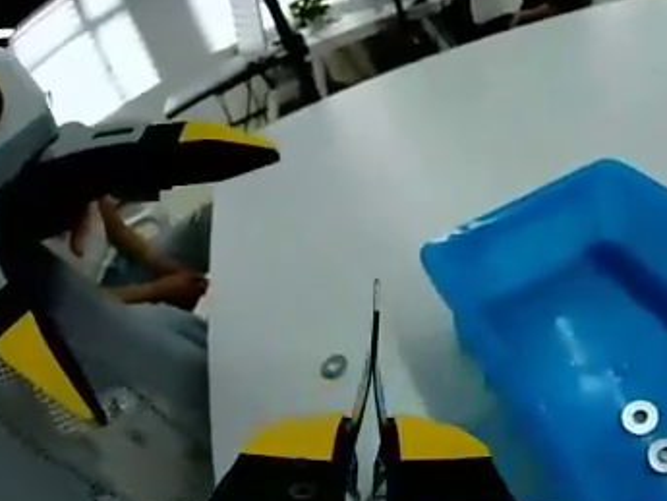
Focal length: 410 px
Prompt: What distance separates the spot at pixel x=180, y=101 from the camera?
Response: 0.779 metres

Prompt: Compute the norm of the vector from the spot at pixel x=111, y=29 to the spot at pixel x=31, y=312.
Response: 4.657 metres

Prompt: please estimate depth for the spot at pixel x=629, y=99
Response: 0.322 metres

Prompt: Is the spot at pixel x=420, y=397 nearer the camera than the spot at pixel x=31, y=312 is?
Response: nope

